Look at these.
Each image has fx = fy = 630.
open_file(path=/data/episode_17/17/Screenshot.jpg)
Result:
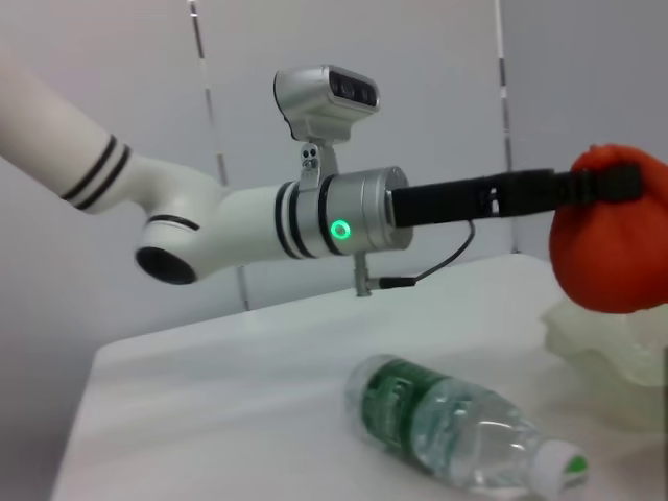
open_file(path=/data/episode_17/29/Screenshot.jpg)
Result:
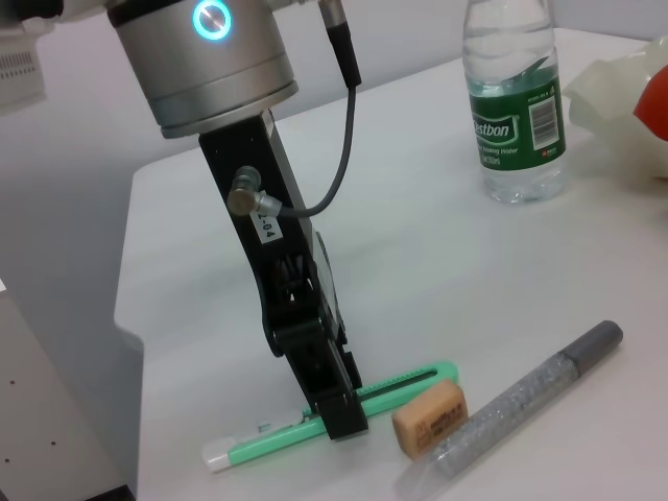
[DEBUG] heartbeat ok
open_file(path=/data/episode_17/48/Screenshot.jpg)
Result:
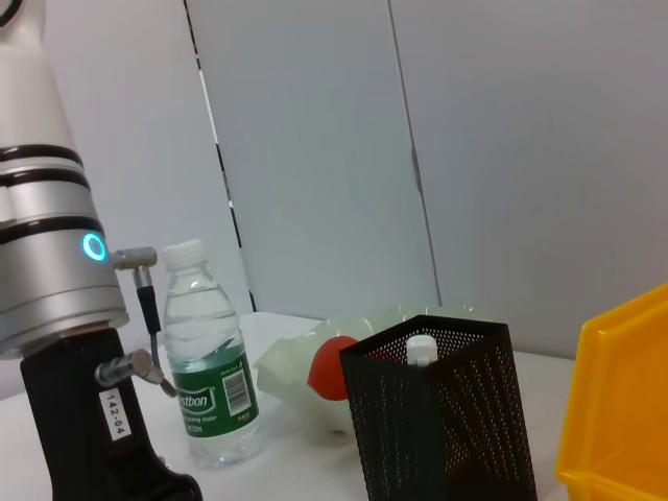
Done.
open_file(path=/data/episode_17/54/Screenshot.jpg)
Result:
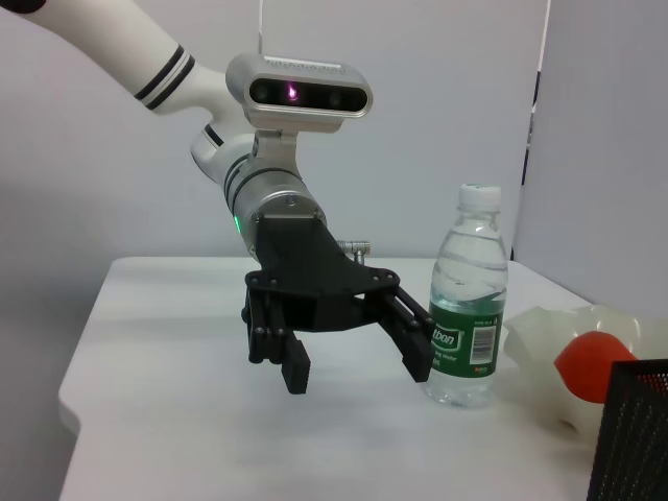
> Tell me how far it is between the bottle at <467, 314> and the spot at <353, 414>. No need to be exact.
12 centimeters
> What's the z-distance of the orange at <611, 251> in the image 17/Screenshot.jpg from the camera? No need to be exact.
36 centimeters
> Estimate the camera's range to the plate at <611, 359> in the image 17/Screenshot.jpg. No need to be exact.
49 centimeters
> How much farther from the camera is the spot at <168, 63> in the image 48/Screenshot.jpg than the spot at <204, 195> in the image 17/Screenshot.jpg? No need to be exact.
44 centimeters
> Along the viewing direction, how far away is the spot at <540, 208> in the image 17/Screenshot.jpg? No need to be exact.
37 centimeters
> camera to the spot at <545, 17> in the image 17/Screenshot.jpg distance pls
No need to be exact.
79 centimeters
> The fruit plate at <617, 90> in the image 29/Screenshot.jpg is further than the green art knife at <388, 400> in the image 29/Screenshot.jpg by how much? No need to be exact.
19 centimeters
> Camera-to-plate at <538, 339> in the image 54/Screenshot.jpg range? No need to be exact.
57 centimeters
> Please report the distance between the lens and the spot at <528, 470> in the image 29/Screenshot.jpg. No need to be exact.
26 centimeters
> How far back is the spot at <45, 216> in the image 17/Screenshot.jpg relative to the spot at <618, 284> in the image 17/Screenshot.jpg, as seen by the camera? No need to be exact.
44 centimeters
